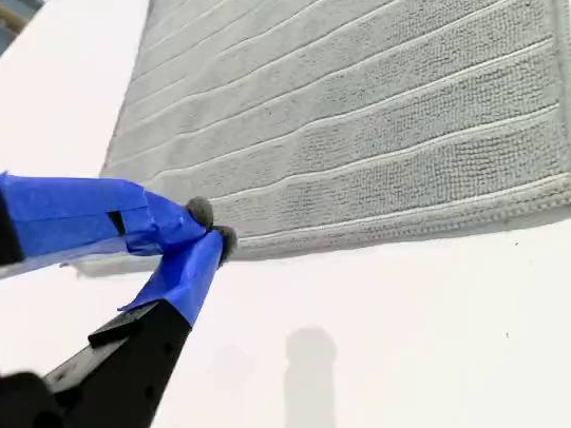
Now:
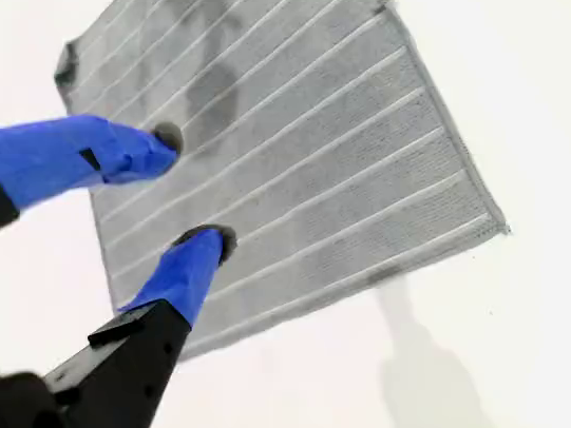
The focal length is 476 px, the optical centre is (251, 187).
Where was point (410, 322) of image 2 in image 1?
[379, 308]
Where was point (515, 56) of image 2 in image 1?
out of view
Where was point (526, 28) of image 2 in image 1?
out of view
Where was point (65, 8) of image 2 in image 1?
out of view
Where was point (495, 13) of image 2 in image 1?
out of view
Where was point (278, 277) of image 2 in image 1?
[250, 204]
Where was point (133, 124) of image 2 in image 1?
[197, 14]
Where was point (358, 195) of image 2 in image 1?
[389, 120]
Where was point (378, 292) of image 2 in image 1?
[356, 254]
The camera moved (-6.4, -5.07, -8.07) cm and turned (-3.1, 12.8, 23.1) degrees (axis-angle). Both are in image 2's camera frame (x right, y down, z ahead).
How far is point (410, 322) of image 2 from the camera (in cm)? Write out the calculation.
In image 1: (379, 308)
Lens distortion: small
Corrected for the turn = (379, 308) rotated by (3.1, -12.8, -23.1) degrees = (302, 241)
Parallax in x = 302 − 410 = -108 px
Pixels from centre = 302 − 251 = 51 px
Depth = (focal length × move right − pixels from centre × move ahead) ÷ parallax = (476 × (-6.4) − 51 × (-8.07)) ÷ (-108) = (-3046.4 − (-411.57)) ÷ (-108) = -2634.83 ÷ (-108) = 24.4 cm
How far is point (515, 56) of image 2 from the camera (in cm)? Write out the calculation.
In image 1: out of view, so can't triangulate
Depth ≈ 22.7 cm
